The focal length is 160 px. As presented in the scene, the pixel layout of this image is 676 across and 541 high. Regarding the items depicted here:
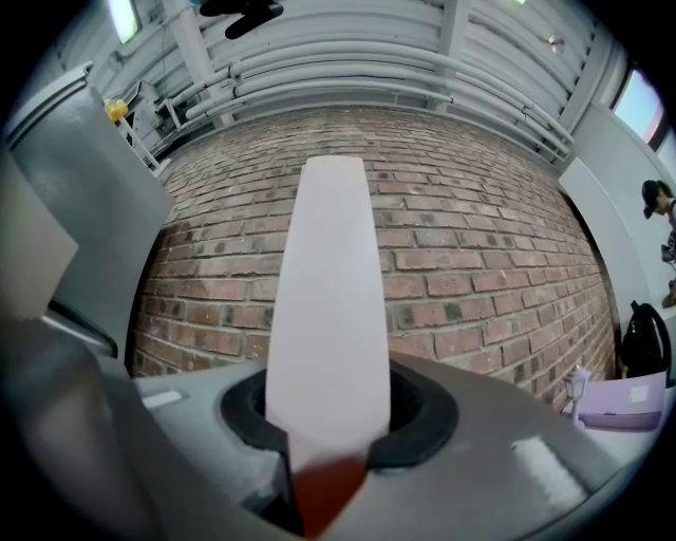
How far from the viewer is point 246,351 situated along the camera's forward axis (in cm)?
27.0

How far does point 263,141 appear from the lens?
25.18 inches

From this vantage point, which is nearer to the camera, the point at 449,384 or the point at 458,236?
the point at 449,384

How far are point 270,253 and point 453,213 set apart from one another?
1.653ft

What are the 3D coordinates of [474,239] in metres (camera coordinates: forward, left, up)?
(0.349, -0.369, 0.078)

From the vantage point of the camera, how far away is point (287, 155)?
1.769 feet

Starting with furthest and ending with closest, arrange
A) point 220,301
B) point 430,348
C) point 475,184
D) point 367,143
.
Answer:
point 367,143, point 475,184, point 220,301, point 430,348

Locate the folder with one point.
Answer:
(325, 317)

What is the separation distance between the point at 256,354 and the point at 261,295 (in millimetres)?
120

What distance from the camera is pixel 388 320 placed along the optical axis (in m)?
0.285

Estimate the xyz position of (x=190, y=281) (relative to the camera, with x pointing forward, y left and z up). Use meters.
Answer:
(0.338, 0.394, -0.035)

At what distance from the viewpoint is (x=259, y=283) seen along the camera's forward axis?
327mm

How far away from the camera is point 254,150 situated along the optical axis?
599 mm

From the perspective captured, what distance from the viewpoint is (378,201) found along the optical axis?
40.8 cm

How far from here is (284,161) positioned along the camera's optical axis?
52.2 cm

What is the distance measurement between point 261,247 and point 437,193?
52.7cm

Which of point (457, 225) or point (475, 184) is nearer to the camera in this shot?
point (457, 225)

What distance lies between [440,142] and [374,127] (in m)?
0.342
